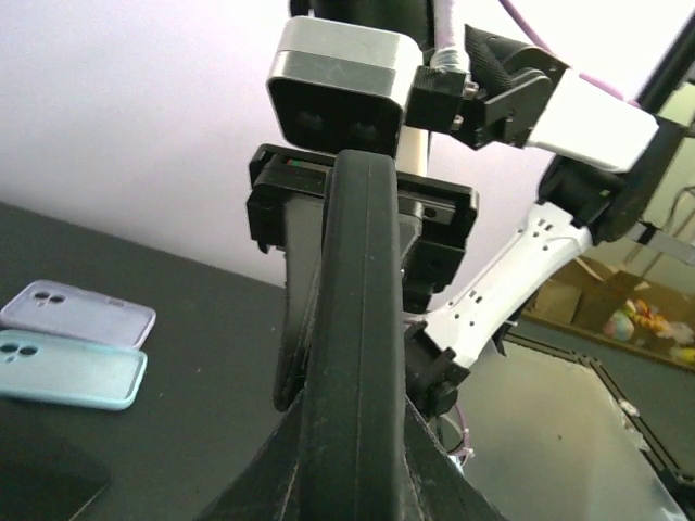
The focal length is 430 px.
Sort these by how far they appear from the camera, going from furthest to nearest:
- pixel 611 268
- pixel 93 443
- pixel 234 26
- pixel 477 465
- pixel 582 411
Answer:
pixel 611 268 → pixel 582 411 → pixel 234 26 → pixel 477 465 → pixel 93 443

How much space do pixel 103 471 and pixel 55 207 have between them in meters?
0.53

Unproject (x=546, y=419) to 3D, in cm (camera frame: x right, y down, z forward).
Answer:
(32.2, 25.4, 68.8)

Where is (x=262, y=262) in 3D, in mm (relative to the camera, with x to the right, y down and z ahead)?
(-159, -3, 783)

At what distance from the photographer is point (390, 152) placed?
142 mm

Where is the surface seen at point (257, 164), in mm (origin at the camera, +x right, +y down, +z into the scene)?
(-39, -43, 184)

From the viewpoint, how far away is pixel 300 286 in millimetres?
156

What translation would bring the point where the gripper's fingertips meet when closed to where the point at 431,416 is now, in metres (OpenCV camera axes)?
(0.090, 0.135, 0.371)

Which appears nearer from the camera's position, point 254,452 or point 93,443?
point 93,443

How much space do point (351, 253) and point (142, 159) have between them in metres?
0.72

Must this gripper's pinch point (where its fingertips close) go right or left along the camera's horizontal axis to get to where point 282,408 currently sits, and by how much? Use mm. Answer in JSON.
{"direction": "left", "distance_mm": 23}

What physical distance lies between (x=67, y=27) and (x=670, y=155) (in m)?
0.76

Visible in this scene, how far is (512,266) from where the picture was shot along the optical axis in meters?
0.46

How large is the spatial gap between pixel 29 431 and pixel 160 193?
43.4 centimetres

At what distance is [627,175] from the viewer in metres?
0.40

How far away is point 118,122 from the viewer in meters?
0.66

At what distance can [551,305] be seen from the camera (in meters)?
3.09

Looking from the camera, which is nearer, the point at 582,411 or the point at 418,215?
the point at 418,215

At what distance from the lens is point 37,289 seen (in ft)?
1.71

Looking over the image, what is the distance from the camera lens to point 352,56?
122mm

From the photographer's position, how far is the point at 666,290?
3.04m

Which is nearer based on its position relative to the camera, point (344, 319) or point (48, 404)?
point (344, 319)

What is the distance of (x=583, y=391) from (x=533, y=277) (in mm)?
496

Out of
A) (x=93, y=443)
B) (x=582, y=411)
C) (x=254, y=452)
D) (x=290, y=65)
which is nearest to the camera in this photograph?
(x=290, y=65)

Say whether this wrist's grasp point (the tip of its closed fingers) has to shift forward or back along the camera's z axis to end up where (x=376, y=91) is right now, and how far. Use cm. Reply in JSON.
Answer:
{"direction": "forward", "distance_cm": 2.3}

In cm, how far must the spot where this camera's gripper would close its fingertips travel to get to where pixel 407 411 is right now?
2.3

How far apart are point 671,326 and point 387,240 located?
3935 millimetres
